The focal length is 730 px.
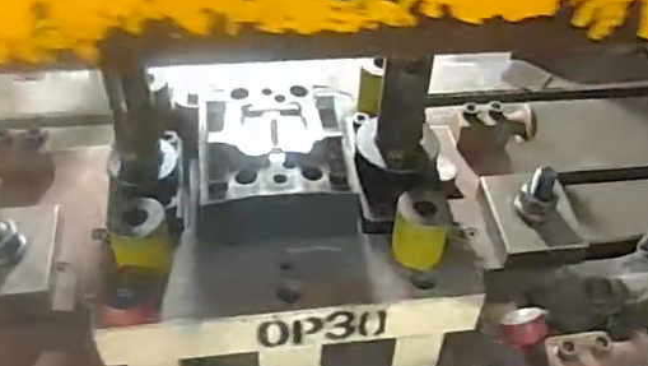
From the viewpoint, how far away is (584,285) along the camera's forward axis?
2.387 ft

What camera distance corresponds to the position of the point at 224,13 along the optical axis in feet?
0.73

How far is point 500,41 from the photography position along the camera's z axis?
0.795 feet

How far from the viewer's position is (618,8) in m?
0.24

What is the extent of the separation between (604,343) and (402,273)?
187 mm

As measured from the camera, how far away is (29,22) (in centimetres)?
21.7

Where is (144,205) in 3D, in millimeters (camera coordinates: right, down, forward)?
(-128, 17, 533)

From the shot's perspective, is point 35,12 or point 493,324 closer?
point 35,12

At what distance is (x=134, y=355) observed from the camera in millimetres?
551

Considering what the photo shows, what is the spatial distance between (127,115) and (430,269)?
256 millimetres

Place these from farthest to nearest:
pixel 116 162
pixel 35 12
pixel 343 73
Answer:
pixel 343 73
pixel 116 162
pixel 35 12

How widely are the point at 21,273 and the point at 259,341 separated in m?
0.23

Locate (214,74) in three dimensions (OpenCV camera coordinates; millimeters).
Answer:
(-95, -94, 654)

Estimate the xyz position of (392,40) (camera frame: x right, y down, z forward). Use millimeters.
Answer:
(22, -46, 236)

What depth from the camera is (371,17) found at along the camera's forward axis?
9.03 inches

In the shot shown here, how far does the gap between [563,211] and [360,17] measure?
0.53 meters

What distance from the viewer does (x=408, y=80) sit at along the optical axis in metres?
0.56

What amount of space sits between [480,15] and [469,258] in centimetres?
35.0

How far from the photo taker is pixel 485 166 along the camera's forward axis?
808mm

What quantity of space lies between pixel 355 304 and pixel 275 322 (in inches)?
2.41

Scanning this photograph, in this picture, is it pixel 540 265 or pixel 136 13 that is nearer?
pixel 136 13

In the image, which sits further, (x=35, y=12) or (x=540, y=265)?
(x=540, y=265)

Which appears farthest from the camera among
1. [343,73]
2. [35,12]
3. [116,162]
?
[343,73]
